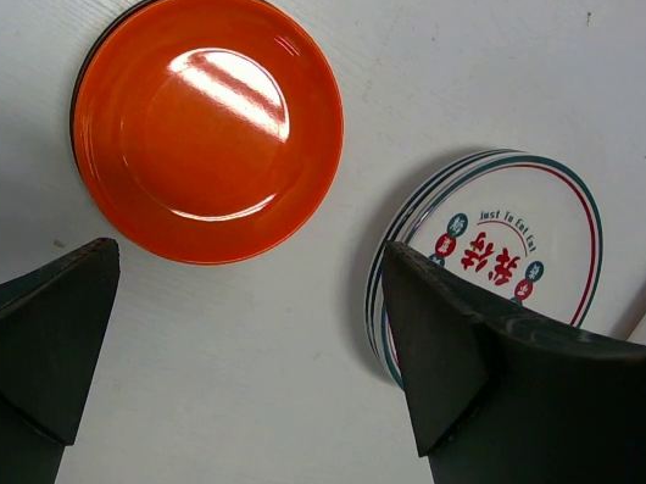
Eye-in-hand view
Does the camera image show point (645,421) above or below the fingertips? Below.
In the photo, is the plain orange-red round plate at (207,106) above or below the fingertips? Above.
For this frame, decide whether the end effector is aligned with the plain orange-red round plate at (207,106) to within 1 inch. No.
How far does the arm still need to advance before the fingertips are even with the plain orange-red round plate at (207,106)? Approx. 13.0 centimetres.
